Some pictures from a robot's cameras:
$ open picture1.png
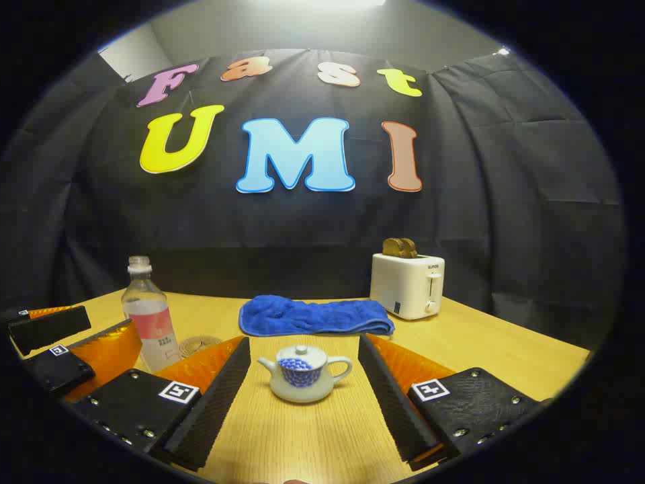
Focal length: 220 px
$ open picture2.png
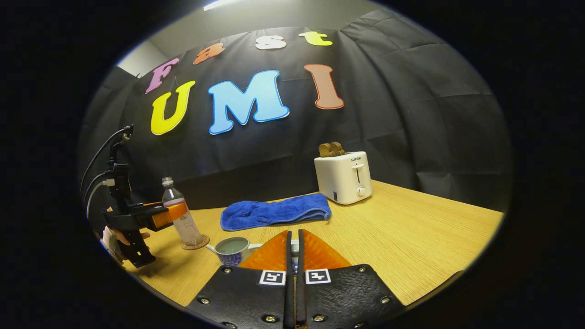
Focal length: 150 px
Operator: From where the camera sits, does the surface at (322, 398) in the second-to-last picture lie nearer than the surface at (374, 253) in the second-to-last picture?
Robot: Yes
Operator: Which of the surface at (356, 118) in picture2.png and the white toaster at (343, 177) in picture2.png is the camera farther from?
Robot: The surface at (356, 118) in picture2.png
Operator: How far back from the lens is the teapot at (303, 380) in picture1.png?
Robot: Approx. 18.9 cm
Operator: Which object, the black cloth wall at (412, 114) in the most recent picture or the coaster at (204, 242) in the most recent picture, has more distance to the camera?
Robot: The black cloth wall
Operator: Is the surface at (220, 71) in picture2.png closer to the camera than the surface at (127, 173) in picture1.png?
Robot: No
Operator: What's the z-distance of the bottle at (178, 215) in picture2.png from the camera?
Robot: Approx. 23.4 cm
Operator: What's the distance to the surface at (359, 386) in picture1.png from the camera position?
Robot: Approx. 22.6 cm
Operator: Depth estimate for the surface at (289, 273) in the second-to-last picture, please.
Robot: Approx. 65.4 cm
